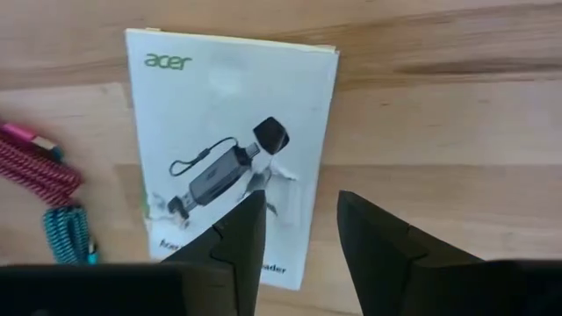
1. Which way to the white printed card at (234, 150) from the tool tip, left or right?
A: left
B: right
A
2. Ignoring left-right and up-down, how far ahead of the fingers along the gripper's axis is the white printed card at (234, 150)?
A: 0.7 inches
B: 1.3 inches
B
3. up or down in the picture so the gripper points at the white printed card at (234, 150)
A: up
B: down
A
